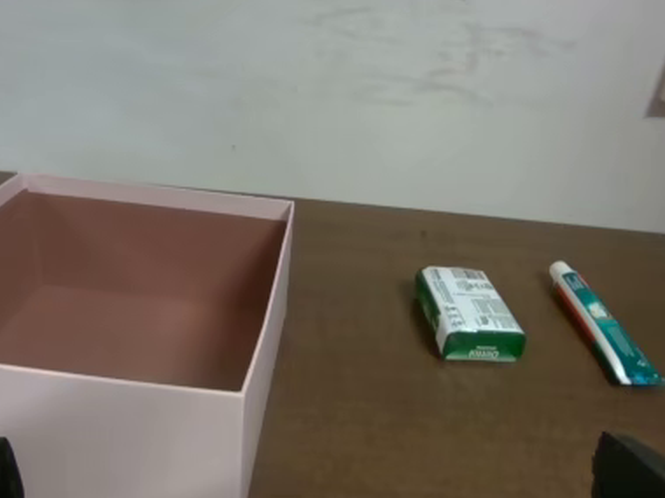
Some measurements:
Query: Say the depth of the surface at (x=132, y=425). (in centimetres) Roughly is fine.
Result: Approximately 22 cm.
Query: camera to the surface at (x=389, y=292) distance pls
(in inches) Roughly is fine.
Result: Depth: 19 in.
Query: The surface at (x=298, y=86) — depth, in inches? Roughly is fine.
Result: 23 in, roughly.
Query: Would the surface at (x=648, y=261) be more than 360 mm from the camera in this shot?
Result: yes
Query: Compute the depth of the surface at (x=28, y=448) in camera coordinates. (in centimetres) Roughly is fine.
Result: 23 cm.
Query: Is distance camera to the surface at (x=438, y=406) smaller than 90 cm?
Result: yes
